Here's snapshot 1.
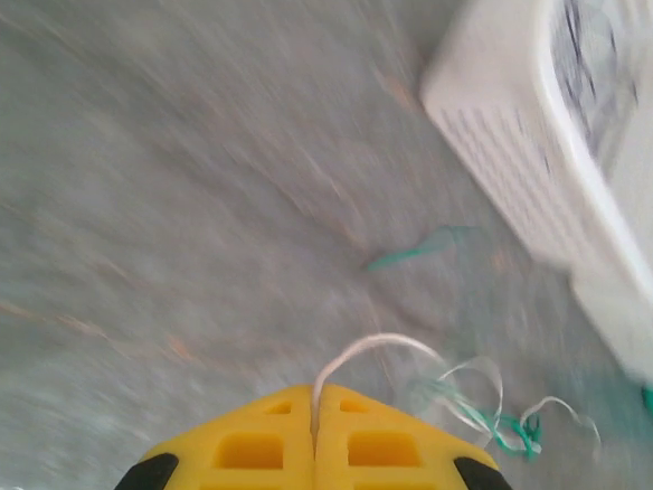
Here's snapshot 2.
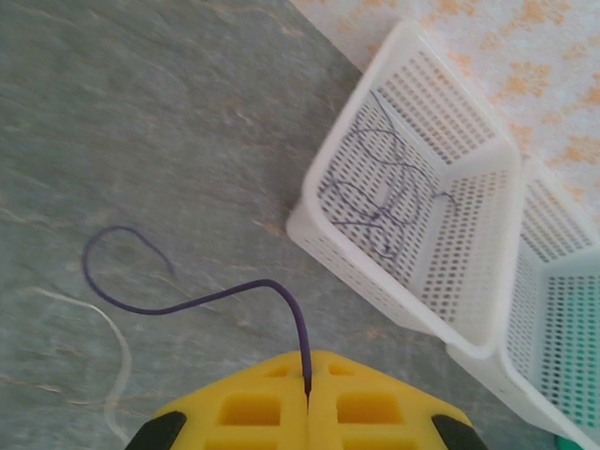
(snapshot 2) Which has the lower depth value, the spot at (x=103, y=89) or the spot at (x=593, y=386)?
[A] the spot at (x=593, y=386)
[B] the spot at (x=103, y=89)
[B] the spot at (x=103, y=89)
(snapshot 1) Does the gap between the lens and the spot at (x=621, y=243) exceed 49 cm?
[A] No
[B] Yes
[A] No
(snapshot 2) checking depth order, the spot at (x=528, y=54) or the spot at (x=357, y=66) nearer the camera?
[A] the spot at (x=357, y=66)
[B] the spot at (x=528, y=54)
[B] the spot at (x=528, y=54)
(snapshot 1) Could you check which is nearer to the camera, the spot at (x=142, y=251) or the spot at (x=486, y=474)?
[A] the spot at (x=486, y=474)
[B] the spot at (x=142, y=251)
[A] the spot at (x=486, y=474)
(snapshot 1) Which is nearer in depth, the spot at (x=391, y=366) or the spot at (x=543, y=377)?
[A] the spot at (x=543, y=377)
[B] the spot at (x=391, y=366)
[B] the spot at (x=391, y=366)
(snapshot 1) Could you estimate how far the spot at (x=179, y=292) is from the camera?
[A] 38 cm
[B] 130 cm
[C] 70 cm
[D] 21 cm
[D] 21 cm
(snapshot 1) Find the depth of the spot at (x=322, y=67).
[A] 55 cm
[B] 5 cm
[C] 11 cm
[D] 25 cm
[D] 25 cm
